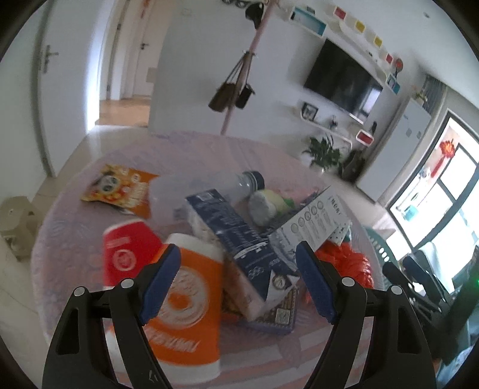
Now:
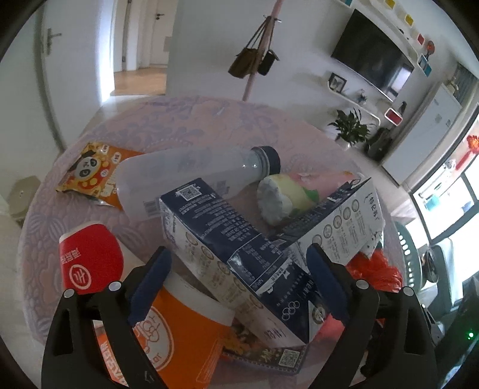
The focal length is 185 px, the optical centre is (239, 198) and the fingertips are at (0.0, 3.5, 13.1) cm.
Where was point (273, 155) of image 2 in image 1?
[259, 177]
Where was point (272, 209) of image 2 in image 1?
[261, 213]
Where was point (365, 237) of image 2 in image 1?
[331, 228]
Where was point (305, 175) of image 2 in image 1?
[283, 189]
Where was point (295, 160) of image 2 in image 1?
[275, 181]
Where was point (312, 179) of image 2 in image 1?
[289, 191]
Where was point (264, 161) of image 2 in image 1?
[253, 181]
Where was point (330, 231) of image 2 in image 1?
[303, 222]
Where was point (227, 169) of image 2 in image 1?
[229, 187]
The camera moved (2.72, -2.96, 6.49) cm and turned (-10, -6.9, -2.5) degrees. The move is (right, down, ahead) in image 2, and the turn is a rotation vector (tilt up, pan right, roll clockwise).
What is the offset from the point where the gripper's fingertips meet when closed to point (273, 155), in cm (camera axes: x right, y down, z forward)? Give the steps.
In image 1: (259, 177)
Lens distortion: too large to triangulate
Depth: about 18.5 cm
Right of the camera = (x - centre x) * depth / focal length = (273 - 239) * 18.5 / 185 = 3.4 cm
Down from the camera = (y - centre y) * depth / focal length = (155 - 198) * 18.5 / 185 = -4.3 cm
Offset = (right, down, depth) - fingertips = (3.4, -4.3, 18.5) - (0.0, 3.5, 13.1) = (3.4, -7.8, 5.4) cm
Would the fingertips close on that exact spot? no
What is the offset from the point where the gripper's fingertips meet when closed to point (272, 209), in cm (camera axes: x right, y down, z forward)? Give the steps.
In image 1: (261, 213)
Lens distortion: small
Without the rotation = (261, 213) rotated by (10, 6.9, 2.5) degrees = (284, 182)
Disparity in y = 182 - 209 = -27 px
Pixels from centre = 182 - 198 = -16 px
Depth = (focal length * move down - pixels from centre * move ahead) / disparity = (185 * (-2.96) - (-16) * 6.49) / (-27) = (-547.6 - (-103.84)) / (-27) = -443.76 / (-27) = 16.4 cm
Right of the camera = (x - centre x) * depth / focal length = (272 - 239) * 16.4 / 185 = 2.9 cm
Down from the camera = (y - centre y) * depth / focal length = (209 - 198) * 16.4 / 185 = 1.0 cm
Offset = (right, down, depth) - fingertips = (2.9, 1.0, 16.4) - (0.0, 3.5, 13.1) = (2.9, -2.5, 3.3) cm
Would the fingertips close on that exact spot? no
